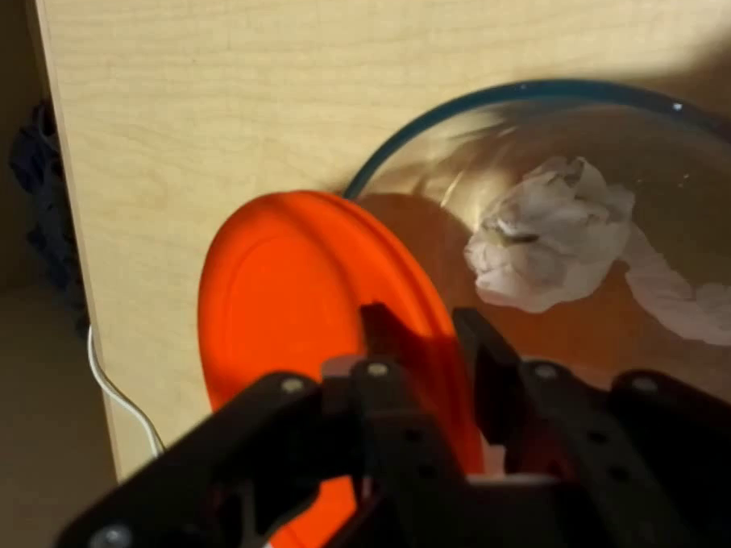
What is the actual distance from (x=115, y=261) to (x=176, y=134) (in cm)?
13.1

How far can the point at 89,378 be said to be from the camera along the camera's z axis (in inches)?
32.16

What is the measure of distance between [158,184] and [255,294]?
0.555ft

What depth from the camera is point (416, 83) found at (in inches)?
9.39

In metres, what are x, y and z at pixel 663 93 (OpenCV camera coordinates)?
(0.092, -0.056, 0.194)

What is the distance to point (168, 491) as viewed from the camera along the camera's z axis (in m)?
0.09

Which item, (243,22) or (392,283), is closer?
(392,283)

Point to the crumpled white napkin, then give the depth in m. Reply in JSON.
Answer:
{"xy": [550, 238], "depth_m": 0.199}

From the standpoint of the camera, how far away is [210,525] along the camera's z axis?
84 mm

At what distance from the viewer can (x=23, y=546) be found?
651mm

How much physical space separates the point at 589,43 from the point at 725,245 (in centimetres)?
7.7

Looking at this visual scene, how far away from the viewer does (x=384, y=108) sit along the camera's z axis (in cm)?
24.9

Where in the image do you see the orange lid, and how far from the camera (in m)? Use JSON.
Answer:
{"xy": [286, 302], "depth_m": 0.216}

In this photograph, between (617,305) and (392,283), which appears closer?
(392,283)

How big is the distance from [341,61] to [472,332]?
15.1 cm

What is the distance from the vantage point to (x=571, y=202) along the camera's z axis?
0.637 feet

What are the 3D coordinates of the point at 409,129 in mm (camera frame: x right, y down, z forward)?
(17, -57, 235)

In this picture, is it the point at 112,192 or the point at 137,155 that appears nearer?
the point at 137,155

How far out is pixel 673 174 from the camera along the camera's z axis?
0.20 metres
